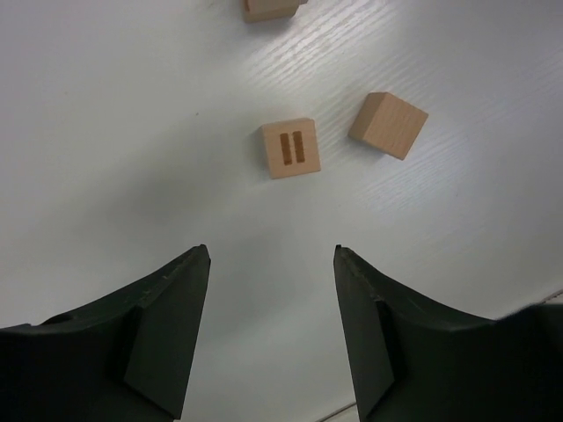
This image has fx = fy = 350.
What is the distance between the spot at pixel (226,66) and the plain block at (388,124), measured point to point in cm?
~10.2 cm
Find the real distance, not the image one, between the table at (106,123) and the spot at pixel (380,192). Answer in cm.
~18.3 cm
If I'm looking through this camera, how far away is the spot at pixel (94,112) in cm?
~20.9 cm
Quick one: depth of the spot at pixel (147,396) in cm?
~8.3 cm
